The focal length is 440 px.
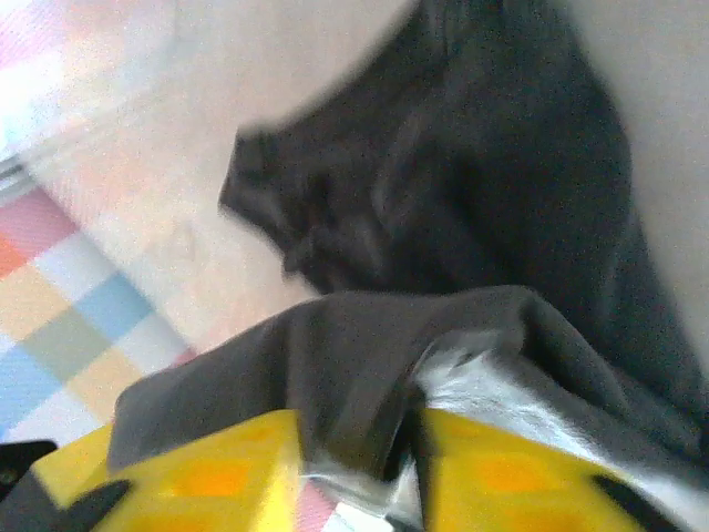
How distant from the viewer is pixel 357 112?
0.208m

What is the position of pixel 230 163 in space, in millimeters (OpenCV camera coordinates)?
(-81, -71, 297)

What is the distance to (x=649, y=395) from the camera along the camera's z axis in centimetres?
18.0

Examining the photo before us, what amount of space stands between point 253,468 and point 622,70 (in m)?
0.158

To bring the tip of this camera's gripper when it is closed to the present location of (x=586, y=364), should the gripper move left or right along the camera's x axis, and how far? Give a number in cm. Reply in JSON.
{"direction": "right", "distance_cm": 8.2}

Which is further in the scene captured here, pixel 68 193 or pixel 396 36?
pixel 68 193

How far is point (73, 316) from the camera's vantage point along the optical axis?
671 millimetres

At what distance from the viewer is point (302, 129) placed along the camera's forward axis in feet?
0.780

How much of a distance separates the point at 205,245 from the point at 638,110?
364 millimetres

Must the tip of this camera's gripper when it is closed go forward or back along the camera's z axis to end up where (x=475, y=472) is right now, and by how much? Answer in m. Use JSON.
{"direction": "back", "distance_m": 0.026}

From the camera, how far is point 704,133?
0.452 feet

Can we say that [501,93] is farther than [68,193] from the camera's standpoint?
No

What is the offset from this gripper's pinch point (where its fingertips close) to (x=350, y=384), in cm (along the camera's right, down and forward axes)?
(-0.1, -0.7, 1.0)

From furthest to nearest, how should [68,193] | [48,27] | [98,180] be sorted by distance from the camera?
[68,193], [98,180], [48,27]

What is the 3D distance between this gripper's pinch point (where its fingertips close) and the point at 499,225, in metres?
0.125

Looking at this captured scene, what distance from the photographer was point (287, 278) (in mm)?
363

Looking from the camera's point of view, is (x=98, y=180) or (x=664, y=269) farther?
(x=98, y=180)

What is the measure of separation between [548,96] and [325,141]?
11.5cm

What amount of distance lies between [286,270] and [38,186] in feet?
1.882

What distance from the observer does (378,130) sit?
204mm

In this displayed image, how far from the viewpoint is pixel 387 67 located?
0.186 metres

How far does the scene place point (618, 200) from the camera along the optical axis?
15.6cm

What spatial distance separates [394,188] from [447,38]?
6.9cm

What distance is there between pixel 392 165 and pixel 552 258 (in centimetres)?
8.1

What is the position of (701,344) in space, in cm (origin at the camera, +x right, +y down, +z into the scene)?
(14.7, 3.2, 17.9)

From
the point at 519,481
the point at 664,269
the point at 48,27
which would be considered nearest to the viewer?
the point at 519,481

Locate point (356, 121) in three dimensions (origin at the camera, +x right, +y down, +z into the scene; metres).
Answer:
(0.003, -0.071, 0.211)
